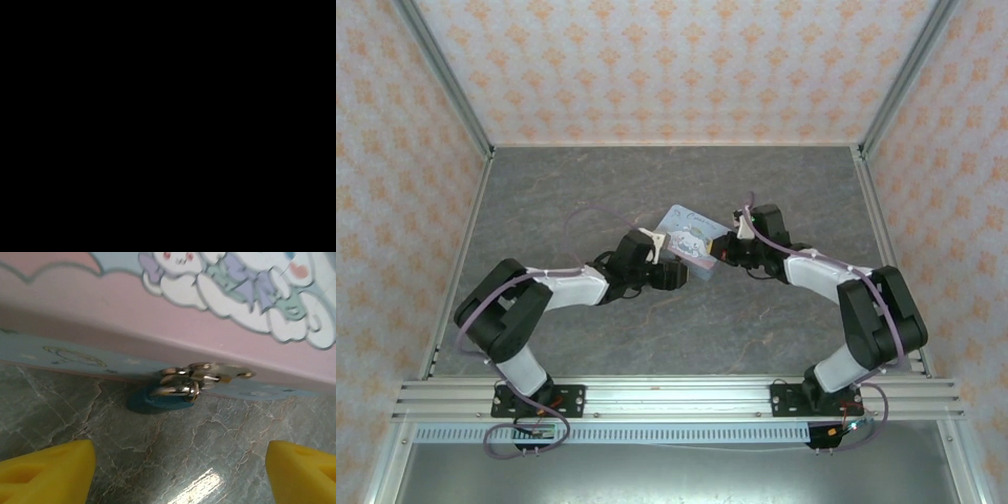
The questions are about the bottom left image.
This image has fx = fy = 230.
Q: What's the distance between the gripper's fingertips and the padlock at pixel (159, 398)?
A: The gap is 0.023 m.
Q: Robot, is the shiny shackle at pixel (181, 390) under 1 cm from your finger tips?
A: No
